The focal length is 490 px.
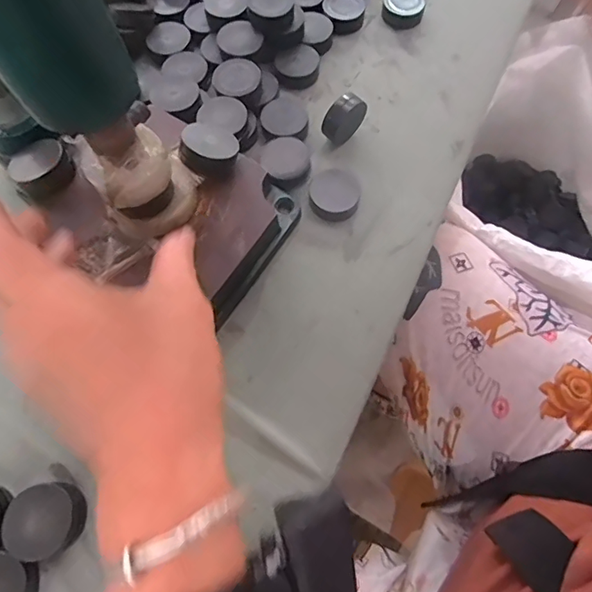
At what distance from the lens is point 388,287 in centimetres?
29.4

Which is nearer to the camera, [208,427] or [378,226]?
[208,427]

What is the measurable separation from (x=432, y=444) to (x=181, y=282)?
10.54 inches

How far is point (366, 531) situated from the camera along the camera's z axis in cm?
42.1

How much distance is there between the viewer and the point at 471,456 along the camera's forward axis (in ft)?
1.208

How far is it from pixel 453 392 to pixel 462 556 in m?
0.107

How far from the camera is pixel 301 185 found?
31.7 centimetres

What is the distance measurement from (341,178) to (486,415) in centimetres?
20.1

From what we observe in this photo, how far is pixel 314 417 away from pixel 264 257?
3.93 inches

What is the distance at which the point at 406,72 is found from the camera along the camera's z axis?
0.357 meters

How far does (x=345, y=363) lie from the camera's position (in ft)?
0.917

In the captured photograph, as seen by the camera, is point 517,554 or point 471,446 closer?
point 517,554

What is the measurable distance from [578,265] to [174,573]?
0.355 m

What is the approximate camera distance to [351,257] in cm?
30.3

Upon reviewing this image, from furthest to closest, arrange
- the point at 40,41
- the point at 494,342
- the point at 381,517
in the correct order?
the point at 381,517
the point at 494,342
the point at 40,41

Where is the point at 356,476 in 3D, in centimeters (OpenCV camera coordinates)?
(11.3, 33.4, 92.1)

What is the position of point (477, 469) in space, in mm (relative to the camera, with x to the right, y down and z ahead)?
(137, 130, 367)

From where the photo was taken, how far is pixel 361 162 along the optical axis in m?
0.330

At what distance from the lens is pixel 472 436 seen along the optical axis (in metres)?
0.364

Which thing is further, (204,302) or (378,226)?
(378,226)

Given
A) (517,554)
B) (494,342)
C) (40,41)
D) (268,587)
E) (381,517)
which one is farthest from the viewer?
(381,517)

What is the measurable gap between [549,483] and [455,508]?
95mm

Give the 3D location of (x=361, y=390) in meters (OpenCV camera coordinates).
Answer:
(0.037, 0.053, 0.275)
